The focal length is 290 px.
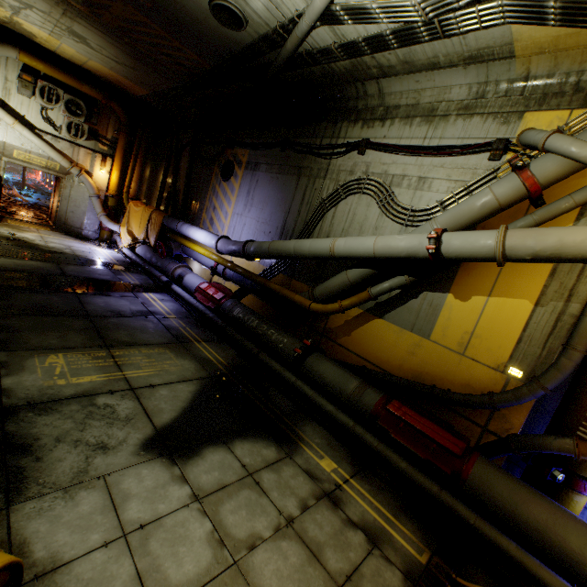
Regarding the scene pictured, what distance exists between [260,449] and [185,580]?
1.84 meters

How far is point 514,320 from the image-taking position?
5129 millimetres

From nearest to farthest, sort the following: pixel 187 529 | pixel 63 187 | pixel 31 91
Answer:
pixel 187 529, pixel 31 91, pixel 63 187

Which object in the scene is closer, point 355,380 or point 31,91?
point 355,380

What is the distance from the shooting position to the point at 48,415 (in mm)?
3725

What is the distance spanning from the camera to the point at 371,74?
6.77 m

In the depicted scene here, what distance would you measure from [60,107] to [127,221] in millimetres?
5161

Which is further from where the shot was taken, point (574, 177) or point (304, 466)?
point (574, 177)

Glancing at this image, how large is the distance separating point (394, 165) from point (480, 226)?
242 centimetres

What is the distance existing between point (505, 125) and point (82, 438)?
8.35 meters

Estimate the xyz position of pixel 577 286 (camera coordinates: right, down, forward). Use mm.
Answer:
(4481, -109, 4633)

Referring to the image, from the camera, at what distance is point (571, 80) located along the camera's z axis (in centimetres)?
484

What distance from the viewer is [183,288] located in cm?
1047

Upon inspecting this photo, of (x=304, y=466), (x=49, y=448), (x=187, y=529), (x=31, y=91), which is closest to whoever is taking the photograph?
(x=187, y=529)

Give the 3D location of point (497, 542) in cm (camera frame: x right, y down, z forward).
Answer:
(258, 315, 371)

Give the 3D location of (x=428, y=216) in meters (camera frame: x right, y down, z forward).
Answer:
(2.84, -1.61, 6.15)

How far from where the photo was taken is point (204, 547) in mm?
2834

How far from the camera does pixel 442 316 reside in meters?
5.89

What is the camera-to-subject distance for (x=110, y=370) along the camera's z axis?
16.5 feet

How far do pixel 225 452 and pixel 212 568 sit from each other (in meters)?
1.42

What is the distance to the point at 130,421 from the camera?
4.06 m

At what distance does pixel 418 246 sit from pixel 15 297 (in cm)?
843

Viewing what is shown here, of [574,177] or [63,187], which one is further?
[63,187]
